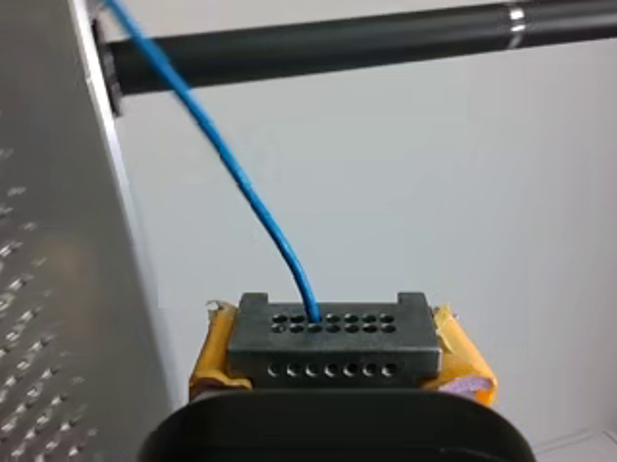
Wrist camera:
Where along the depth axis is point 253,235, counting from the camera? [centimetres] 101.9 cm.
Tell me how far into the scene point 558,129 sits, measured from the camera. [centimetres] 113.7 cm.
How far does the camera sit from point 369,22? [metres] 0.350 m.
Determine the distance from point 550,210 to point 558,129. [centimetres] 17.1 cm.
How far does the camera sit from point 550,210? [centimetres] 120.6 cm.
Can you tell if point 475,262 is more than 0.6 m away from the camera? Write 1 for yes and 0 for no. 1
